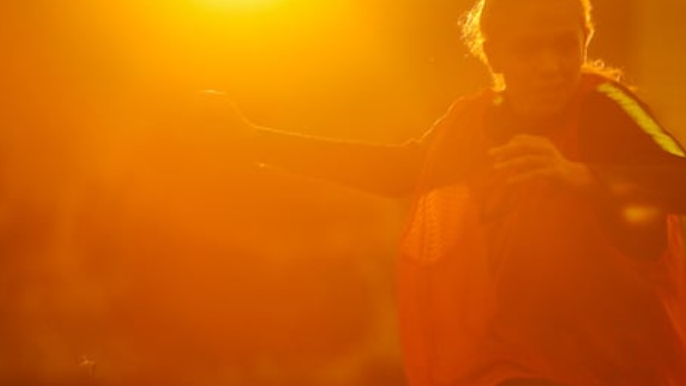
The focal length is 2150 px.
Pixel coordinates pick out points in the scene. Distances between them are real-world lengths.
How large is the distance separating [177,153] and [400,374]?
2055 centimetres

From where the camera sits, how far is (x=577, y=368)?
4.88 meters

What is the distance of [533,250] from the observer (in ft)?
16.2

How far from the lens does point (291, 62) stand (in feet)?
118

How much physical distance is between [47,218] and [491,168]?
29204mm

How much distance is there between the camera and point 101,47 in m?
39.2

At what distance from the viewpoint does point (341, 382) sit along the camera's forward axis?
30115 millimetres

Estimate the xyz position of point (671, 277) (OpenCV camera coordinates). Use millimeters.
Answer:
(759, 195, 4924)

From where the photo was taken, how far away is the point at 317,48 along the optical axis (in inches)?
1426

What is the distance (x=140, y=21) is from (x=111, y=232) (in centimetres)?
563

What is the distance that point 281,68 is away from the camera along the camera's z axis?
1422 inches

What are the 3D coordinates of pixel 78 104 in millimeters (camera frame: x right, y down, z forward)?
(-4554, -1531, 37425)

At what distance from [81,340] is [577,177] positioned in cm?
2882

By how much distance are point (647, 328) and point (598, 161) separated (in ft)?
1.31

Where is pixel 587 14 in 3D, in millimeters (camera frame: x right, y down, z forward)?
(590, -432, 5153)

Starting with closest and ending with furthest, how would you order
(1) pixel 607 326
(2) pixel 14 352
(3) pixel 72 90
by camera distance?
(1) pixel 607 326, (2) pixel 14 352, (3) pixel 72 90

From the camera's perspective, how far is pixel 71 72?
126 feet

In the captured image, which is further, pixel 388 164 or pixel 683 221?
pixel 683 221

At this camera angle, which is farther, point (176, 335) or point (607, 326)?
point (176, 335)

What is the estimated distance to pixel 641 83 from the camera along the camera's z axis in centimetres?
3785

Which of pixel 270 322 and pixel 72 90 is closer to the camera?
pixel 270 322

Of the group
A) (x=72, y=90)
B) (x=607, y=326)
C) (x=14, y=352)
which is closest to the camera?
(x=607, y=326)

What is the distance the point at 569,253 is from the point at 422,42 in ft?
108
